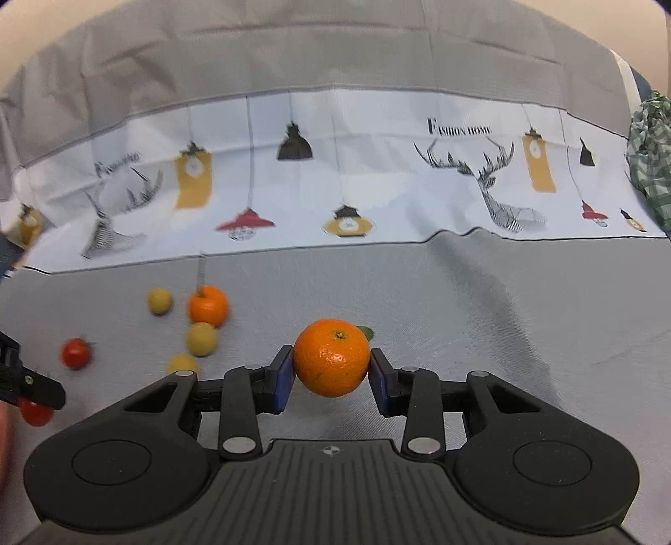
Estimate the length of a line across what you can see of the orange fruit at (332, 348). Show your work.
Physical span ≈ 3.3 cm
Opposite edges: (320, 394), (341, 320)
Span in pixels = √((341 - 320)² + (394 - 320)²) = 77 px
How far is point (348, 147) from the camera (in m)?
0.47
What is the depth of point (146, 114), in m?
0.40
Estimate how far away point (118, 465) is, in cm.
4.2
